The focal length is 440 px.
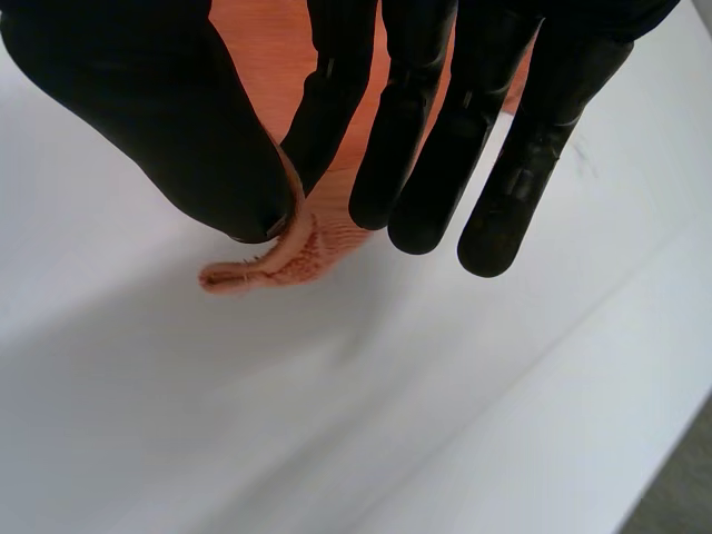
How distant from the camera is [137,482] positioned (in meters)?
0.180

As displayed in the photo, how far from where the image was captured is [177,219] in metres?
0.212

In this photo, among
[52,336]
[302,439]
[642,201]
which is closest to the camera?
[52,336]

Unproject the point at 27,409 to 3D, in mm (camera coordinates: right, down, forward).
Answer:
(-127, 57, 169)

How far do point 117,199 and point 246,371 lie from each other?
100 mm

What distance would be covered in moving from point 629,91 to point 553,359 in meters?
0.308

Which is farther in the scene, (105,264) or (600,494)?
(600,494)

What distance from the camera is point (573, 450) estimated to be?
29.1 cm

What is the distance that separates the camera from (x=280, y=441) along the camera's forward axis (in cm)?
20.9

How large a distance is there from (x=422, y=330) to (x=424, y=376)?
26 mm

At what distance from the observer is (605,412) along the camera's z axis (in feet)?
1.027

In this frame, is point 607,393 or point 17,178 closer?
point 17,178

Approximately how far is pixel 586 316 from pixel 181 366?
0.935ft

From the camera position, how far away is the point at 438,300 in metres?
0.270

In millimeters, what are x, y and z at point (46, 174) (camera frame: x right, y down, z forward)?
(-136, -40, 193)

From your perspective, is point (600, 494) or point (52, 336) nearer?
point (52, 336)

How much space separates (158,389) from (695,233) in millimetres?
494

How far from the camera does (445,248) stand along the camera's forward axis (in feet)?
0.928

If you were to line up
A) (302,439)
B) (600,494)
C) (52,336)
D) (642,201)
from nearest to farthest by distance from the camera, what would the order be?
(52,336) < (302,439) < (600,494) < (642,201)

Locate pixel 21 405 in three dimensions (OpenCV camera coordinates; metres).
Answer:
(-0.129, 0.055, 0.169)

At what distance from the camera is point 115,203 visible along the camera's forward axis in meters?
0.202

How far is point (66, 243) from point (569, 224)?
0.335 meters

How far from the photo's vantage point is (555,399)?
0.963ft
